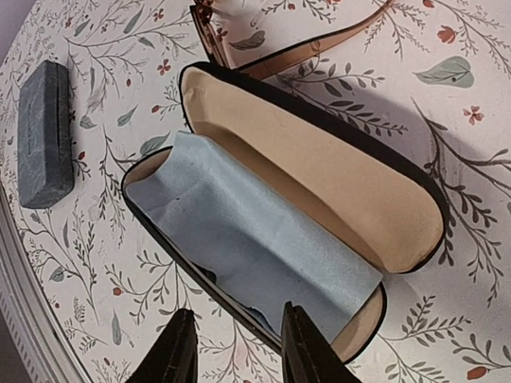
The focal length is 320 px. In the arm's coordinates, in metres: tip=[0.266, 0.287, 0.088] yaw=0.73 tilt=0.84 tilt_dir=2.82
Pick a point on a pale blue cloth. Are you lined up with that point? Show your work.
Pale blue cloth: pixel (269, 254)
Going straight down, the gripper lands at: (299, 292)
Gap right in the image ~ -0.017 m
Gap up in the image ~ 0.019 m
Image right, in the arm's axes = (cos(yaw), sin(yaw)) = (cos(0.73), sin(0.73)) = (0.745, 0.667)
Image up, in the arm's axes = (-sin(yaw), cos(yaw)) = (-0.667, 0.745)
Move = gap right * image right + gap up * image up = -0.017 * (0.745, 0.667) + 0.019 * (-0.667, 0.745) = (-0.025, 0.003) m
New position = tip + move = (0.266, 0.287) + (-0.025, 0.003) = (0.241, 0.290) m
Distance to move = sqrt((-0.025)**2 + 0.003**2) = 0.025 m
Lined up (within 0.02 m)? 0.025 >= 0.02, so no
